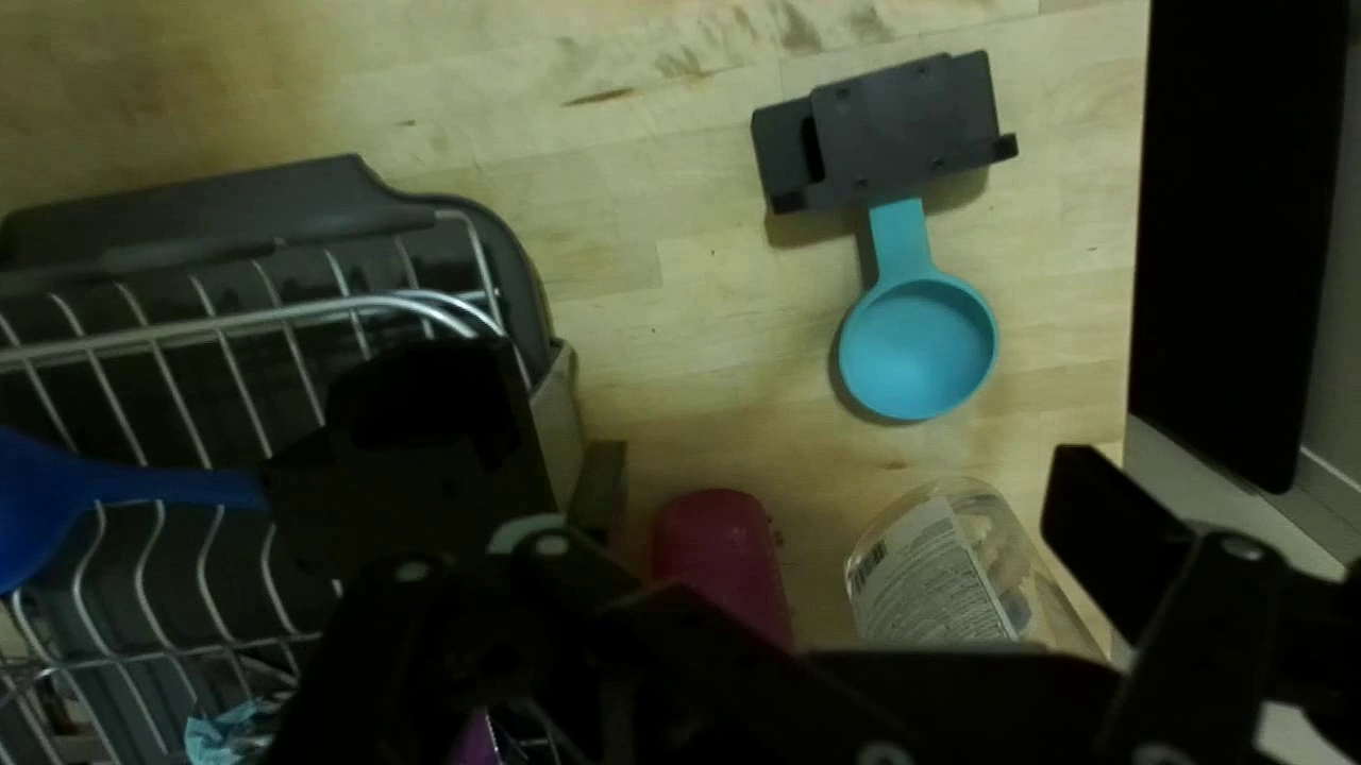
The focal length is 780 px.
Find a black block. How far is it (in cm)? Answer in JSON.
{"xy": [426, 456], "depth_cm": 23.5}
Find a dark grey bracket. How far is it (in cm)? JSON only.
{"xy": [894, 132], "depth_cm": 31.3}
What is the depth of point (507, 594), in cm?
11.2
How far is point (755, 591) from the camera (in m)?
0.37
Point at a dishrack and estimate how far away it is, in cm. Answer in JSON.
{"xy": [214, 220], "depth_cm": 36.5}
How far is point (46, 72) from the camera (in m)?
0.35
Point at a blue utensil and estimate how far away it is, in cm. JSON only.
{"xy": [31, 498], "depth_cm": 35.2}
